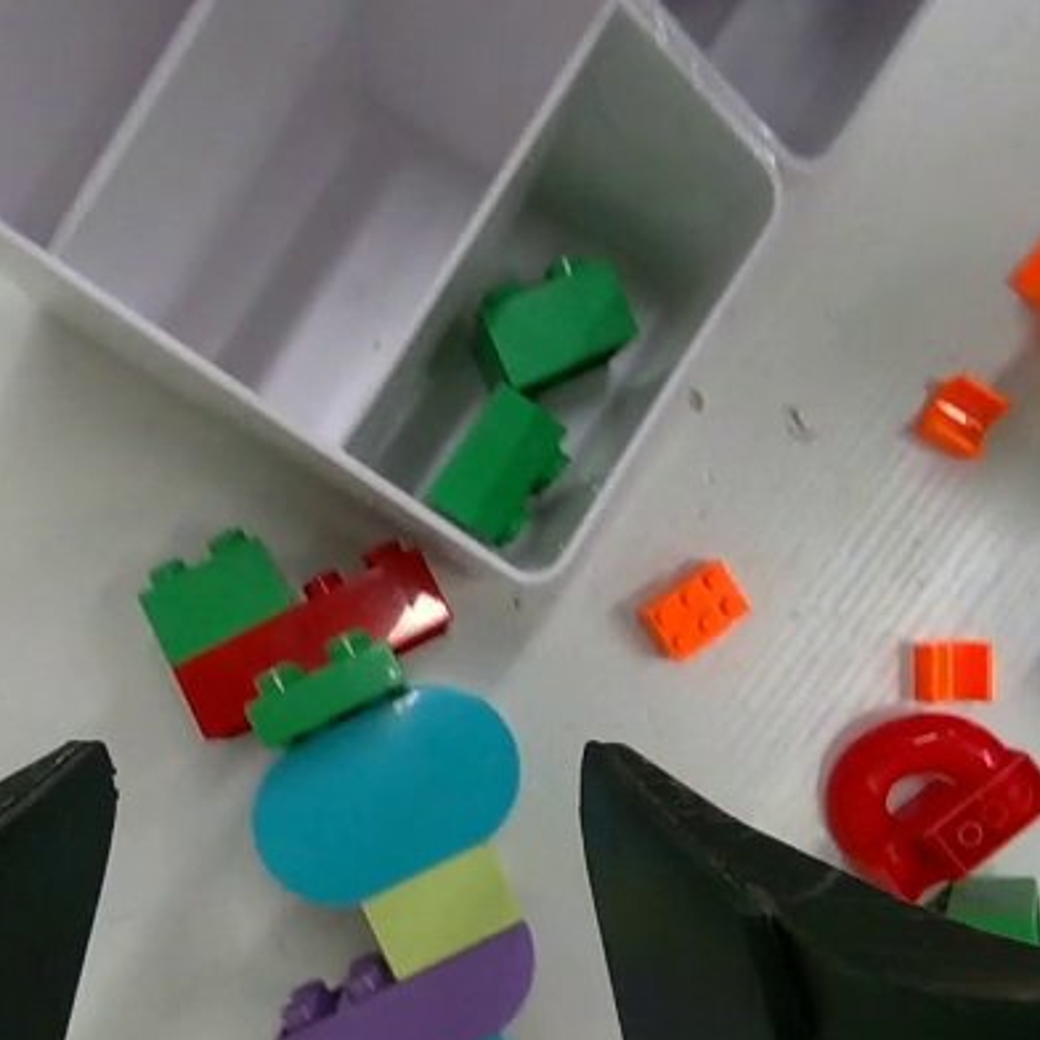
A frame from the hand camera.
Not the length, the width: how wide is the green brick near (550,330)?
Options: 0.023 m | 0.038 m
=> 0.023 m
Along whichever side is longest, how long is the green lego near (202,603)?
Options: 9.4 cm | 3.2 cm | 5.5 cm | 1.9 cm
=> 3.2 cm
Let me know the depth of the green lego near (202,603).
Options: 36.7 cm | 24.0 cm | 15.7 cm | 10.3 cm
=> 24.0 cm
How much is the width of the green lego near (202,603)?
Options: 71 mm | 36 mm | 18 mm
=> 18 mm
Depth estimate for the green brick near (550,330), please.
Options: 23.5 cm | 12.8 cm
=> 23.5 cm
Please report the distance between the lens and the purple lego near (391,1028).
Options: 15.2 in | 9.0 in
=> 9.0 in
